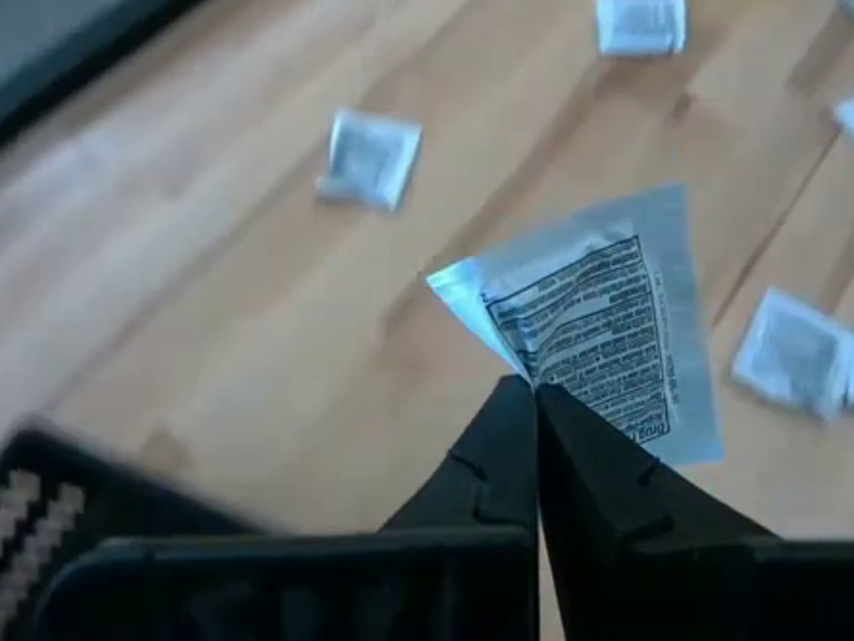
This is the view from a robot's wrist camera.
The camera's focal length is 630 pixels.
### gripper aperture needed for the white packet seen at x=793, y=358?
5.0 centimetres

